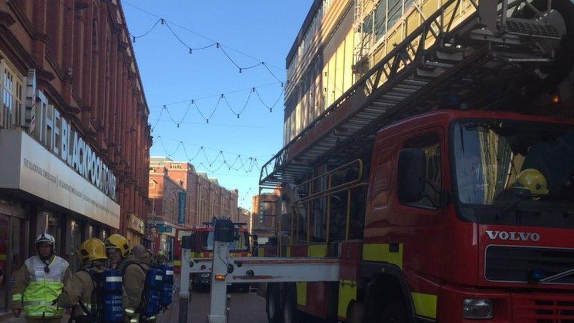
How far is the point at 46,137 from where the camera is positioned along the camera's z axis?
16.6 metres

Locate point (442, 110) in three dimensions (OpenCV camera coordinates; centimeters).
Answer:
(141, -46, 591)

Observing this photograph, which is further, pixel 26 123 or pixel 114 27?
pixel 114 27

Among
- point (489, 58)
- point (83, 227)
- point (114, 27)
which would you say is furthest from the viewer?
point (114, 27)

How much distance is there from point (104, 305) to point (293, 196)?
5326 millimetres

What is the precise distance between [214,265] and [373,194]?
1848 mm

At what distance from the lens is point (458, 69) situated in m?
6.44

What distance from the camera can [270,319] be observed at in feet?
39.1

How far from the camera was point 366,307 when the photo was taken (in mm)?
6625

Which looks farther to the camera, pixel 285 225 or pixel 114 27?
pixel 114 27

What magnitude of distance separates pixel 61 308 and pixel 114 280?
844 millimetres

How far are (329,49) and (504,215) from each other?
26.5m

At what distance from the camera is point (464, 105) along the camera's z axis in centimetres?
602

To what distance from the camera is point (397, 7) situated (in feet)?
67.7

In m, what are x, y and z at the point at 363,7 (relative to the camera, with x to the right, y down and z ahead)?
(2.93, -5.86, 24.80)

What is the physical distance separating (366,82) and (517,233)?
4.51 meters

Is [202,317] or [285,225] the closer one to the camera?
[285,225]

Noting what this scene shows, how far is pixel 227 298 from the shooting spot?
7559 mm

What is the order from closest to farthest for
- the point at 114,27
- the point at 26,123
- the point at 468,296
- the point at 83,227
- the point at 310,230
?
the point at 468,296 < the point at 310,230 < the point at 26,123 < the point at 83,227 < the point at 114,27

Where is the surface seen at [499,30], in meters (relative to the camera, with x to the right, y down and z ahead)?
(1.96, -1.21, 6.00)

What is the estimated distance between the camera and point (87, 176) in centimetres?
2359

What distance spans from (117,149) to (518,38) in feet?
99.9

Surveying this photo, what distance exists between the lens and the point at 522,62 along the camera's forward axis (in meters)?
6.10
